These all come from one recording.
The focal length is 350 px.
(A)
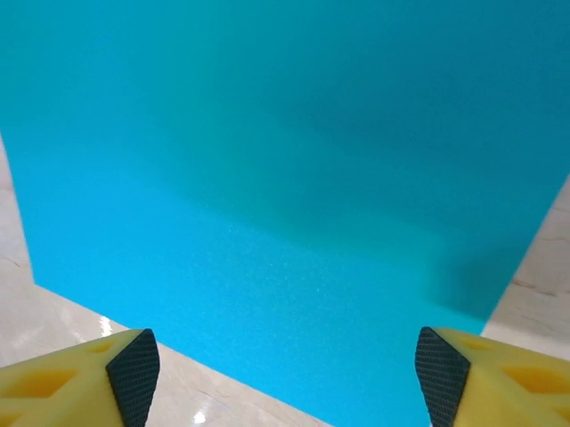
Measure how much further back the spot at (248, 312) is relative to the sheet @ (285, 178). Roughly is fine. Looks like 3 cm.
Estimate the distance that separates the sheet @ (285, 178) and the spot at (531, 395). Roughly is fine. The distance is about 8 cm.
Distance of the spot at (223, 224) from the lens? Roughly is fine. The camera is 12 cm from the spot at (223, 224).
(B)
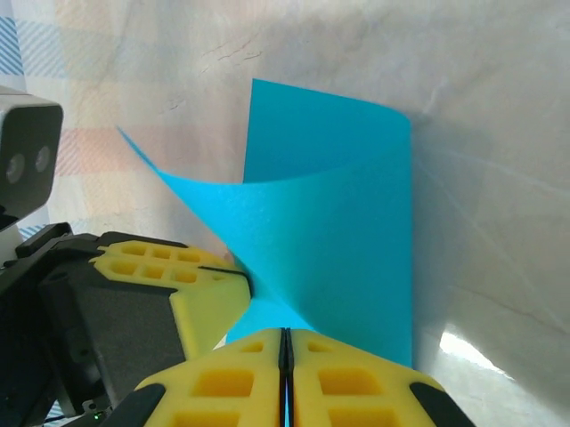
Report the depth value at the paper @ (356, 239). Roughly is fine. I'd say 8 cm.
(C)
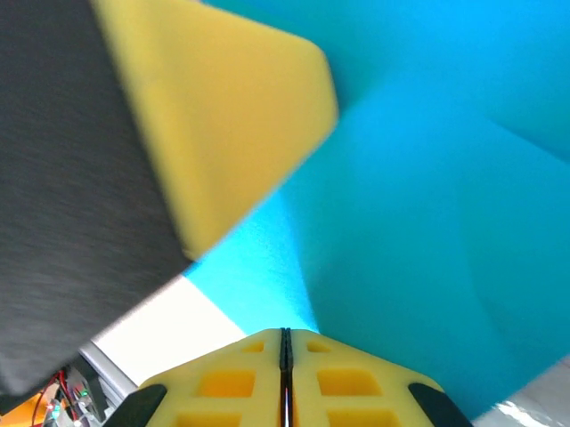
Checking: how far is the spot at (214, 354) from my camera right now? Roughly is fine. 7 cm.
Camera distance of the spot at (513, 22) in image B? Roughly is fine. Maybe 7 cm.
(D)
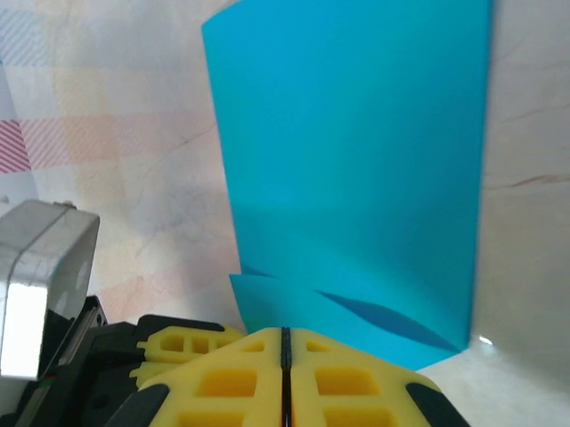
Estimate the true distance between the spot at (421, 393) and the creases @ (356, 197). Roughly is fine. Somewhere around 6 cm.
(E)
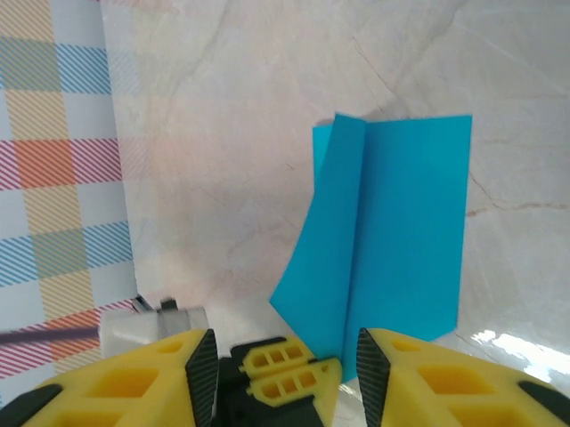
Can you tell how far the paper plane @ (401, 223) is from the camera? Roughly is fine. About 18 cm from the camera.
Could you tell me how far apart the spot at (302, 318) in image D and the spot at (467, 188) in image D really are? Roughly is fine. Straight line: 8 cm.
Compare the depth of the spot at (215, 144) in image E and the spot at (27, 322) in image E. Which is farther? Looks like the spot at (27, 322) in image E.
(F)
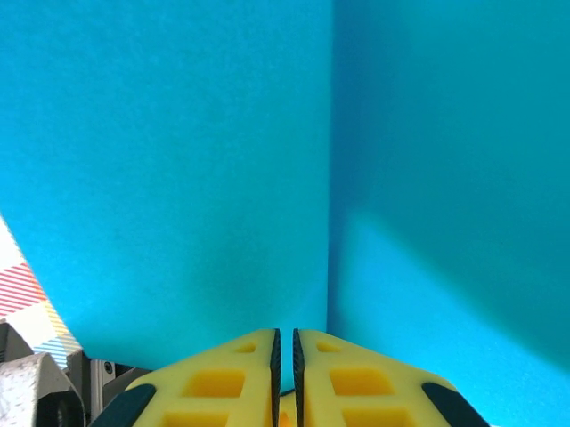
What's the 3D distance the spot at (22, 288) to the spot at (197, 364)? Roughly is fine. It comes to 71 cm.
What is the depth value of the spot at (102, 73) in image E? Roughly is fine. Maybe 68 cm.
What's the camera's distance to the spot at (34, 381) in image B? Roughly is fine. It's about 12 cm away.
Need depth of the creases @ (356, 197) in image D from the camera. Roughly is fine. Depth: 11 cm.
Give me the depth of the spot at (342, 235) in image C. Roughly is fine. The camera is 8 cm from the spot at (342, 235) in image C.
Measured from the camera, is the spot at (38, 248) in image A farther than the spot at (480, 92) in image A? Yes.
